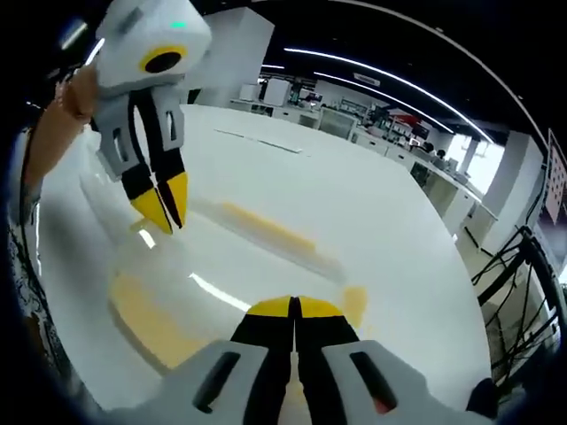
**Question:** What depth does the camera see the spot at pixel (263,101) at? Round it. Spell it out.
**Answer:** Two hundred thirty-one centimetres.

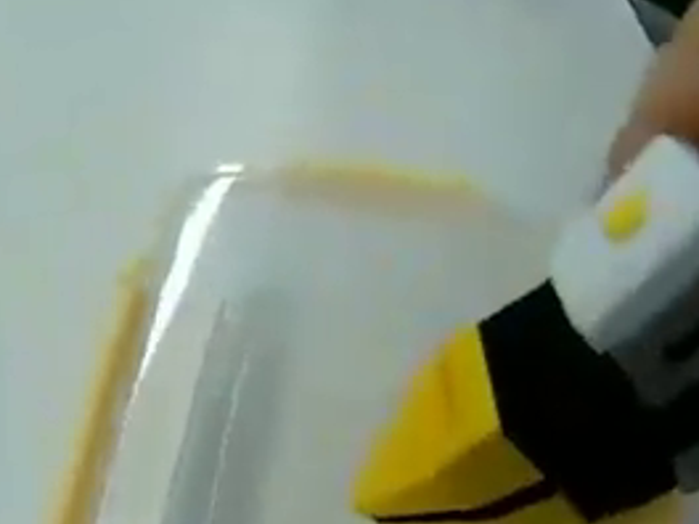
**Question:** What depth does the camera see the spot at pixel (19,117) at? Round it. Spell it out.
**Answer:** Thirty-one centimetres.

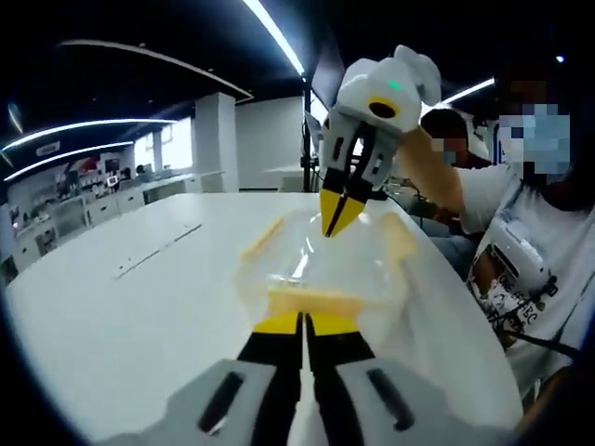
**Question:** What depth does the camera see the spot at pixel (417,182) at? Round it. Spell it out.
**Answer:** Thirty centimetres.

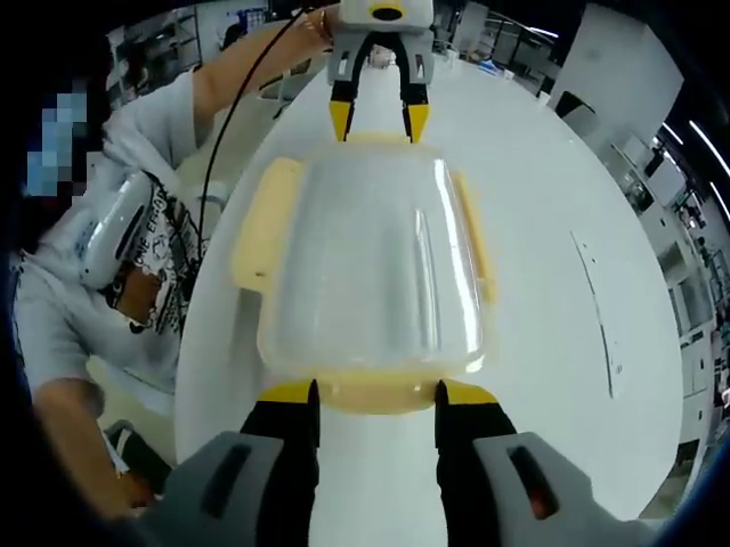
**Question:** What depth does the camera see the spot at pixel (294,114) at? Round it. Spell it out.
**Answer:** Forty-one centimetres.

